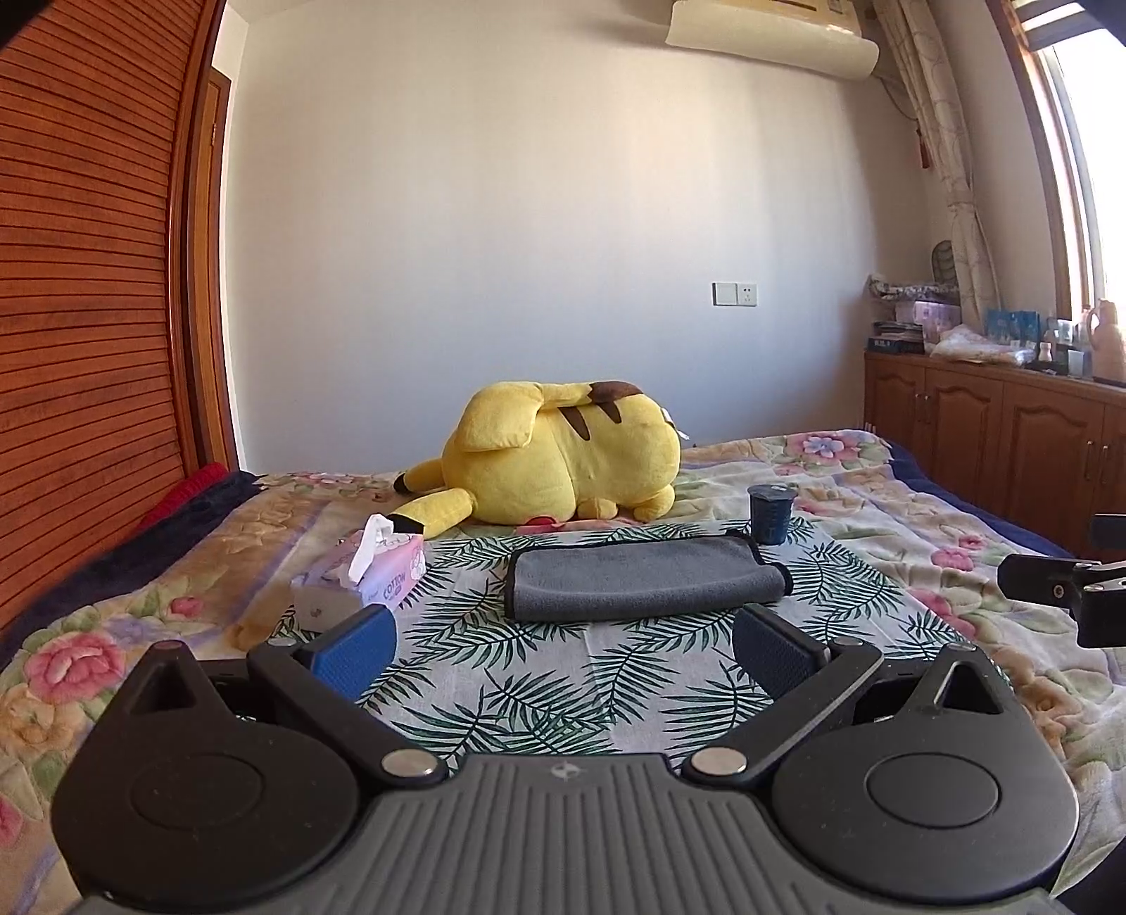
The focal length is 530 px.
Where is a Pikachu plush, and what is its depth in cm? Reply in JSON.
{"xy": [529, 449], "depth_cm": 77.9}
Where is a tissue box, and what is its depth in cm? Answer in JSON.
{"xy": [322, 602], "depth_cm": 45.0}
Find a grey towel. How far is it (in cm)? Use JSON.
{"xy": [639, 579], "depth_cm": 54.4}
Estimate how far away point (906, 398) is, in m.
1.566
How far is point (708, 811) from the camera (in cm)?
5.1
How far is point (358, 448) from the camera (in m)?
1.797
